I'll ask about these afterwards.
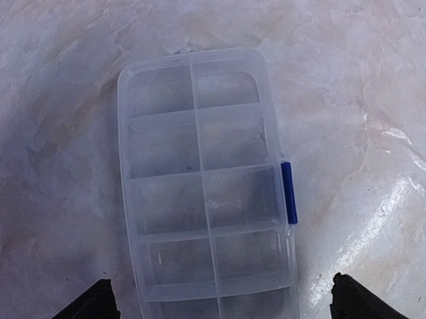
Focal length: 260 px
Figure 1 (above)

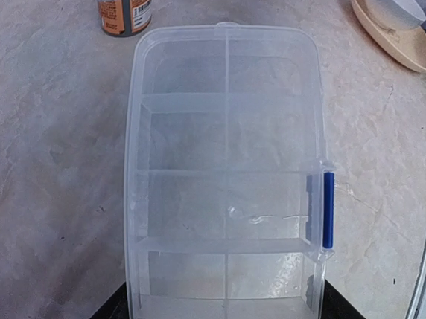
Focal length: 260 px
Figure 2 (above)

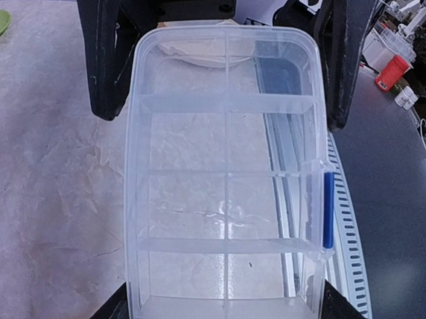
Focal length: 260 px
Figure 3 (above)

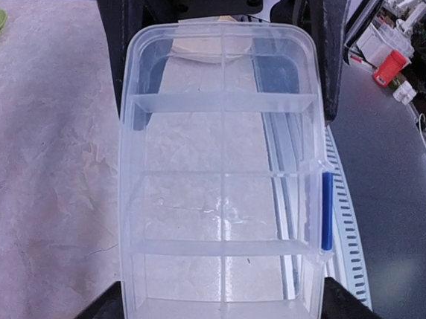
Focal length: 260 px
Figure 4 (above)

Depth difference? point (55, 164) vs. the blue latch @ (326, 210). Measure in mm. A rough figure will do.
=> By about 177 millimetres.
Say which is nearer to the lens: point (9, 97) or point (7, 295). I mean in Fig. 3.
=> Should be point (7, 295).
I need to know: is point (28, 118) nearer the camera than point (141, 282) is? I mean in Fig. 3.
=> no
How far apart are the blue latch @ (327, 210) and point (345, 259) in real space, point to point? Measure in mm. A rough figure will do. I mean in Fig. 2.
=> Somewhere around 155 millimetres.
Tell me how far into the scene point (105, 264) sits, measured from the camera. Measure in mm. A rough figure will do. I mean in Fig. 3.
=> 218 millimetres.
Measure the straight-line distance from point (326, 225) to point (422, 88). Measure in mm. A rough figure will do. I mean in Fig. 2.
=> Straight line: 400 millimetres.
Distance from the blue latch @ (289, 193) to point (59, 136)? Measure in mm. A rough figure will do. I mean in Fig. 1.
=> 122 millimetres or so.
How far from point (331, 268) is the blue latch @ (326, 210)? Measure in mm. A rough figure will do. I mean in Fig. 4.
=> 253 millimetres or so.
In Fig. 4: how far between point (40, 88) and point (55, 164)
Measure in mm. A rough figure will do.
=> The distance is about 129 millimetres.
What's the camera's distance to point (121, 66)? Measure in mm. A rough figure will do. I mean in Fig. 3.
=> Somewhere near 110 millimetres.
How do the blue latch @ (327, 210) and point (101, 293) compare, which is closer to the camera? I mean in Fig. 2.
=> The blue latch @ (327, 210).
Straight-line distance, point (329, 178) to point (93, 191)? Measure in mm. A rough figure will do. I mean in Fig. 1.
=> Straight line: 117 millimetres.
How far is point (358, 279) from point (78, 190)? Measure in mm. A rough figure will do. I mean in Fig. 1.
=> My estimate is 151 millimetres.
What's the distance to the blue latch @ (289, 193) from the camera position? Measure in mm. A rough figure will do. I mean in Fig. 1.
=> It's about 110 millimetres away.
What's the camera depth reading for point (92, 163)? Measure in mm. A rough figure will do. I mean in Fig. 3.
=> I'd estimate 271 millimetres.
